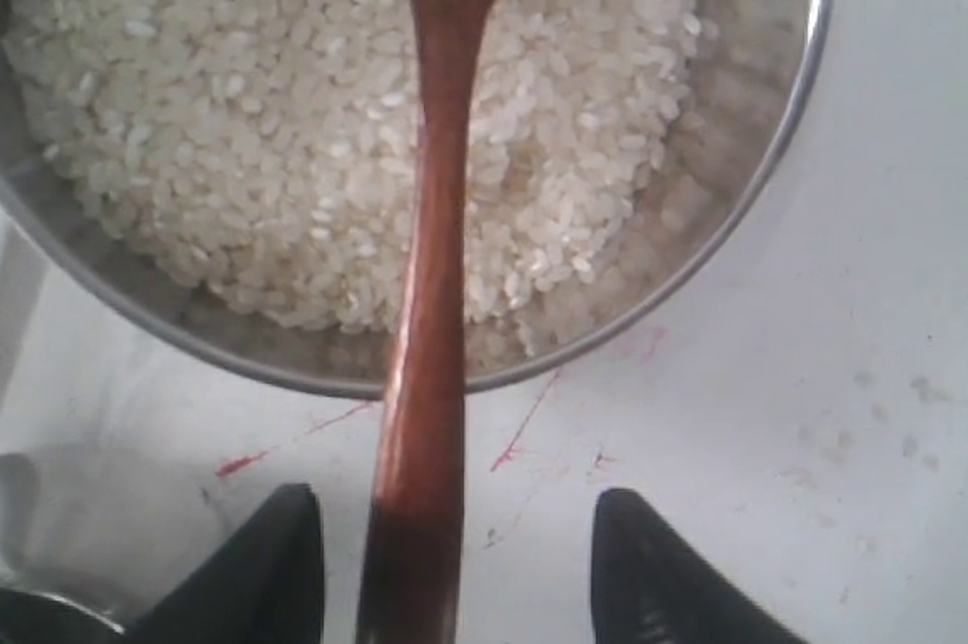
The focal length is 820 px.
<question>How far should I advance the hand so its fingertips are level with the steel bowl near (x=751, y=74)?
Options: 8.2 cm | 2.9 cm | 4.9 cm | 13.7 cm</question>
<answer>4.9 cm</answer>
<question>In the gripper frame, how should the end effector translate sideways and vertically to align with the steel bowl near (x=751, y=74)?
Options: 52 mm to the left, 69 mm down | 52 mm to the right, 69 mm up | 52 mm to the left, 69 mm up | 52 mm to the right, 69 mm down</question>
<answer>52 mm to the right, 69 mm up</answer>
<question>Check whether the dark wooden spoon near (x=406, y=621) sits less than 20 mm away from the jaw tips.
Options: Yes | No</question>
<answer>Yes</answer>
